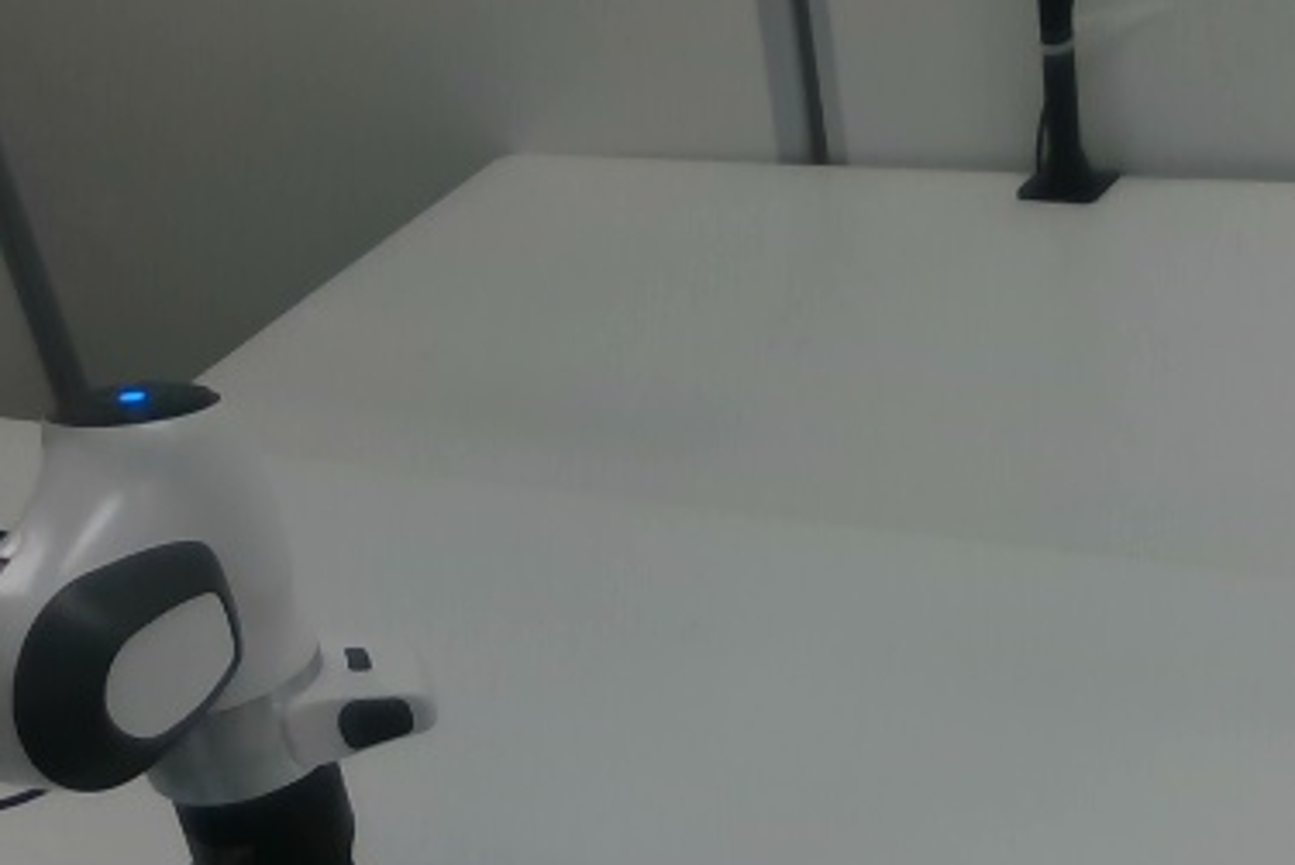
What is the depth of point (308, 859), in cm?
94.4
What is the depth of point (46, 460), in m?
0.83
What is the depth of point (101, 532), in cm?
81.4
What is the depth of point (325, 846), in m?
0.95
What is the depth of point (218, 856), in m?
0.94
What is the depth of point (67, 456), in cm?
82.8
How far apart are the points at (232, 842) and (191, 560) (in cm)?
15.3
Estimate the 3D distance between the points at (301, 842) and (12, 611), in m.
0.20
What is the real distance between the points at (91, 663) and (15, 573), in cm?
4.8
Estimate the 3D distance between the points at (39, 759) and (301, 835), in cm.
16.6
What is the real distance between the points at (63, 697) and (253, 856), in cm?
17.0
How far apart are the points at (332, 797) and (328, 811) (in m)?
0.007
